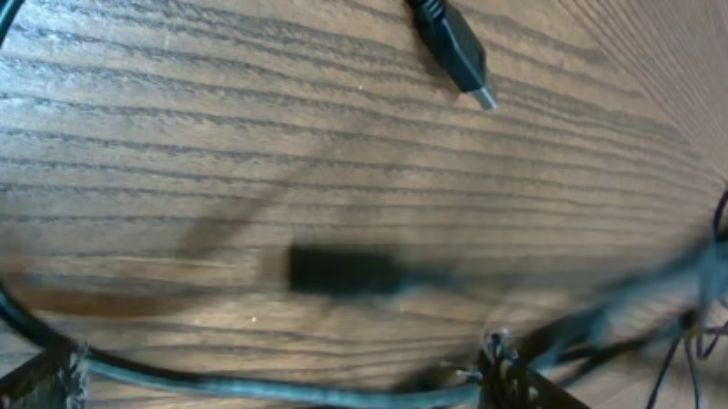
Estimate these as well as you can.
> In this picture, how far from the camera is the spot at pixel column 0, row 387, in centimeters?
7.0 centimeters
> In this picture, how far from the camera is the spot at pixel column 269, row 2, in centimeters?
13.0 centimeters
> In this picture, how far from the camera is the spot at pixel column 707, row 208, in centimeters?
57.0 centimeters
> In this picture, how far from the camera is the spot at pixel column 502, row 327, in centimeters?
27.9 centimeters
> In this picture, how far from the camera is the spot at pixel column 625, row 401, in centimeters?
50.0 centimeters
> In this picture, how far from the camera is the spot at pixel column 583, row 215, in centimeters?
32.4 centimeters
